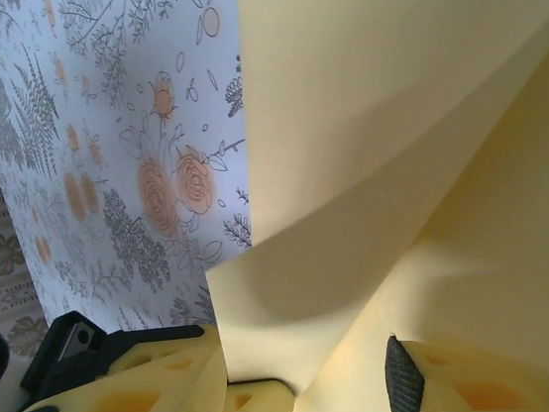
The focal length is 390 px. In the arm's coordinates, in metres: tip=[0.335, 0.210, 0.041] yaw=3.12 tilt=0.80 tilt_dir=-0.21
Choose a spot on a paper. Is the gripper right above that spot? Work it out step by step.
Paper: at (288, 297)
Where the gripper would land: (376, 313)
Gap right in the image ≈ -0.017 m
Gap up in the image ≈ 0.006 m
Image right, in the arm's axes = (cos(yaw), sin(yaw)) = (cos(3.12), sin(3.12)) = (-1.000, 0.022)
Image up, in the arm's axes = (-sin(yaw), cos(yaw)) = (-0.022, -1.000)
Move = gap right · image right + gap up · image up = -0.017 · (-1.000, 0.022) + 0.006 · (-0.022, -1.000) = (0.017, -0.006) m
Goal = tip + move = (0.335, 0.210) + (0.017, -0.006) = (0.352, 0.204) m
Length of the move = √(0.017² + (-0.006)²) = 0.018 m
Lined up (within 0.02 m)? 0.018 < 0.02, so yes
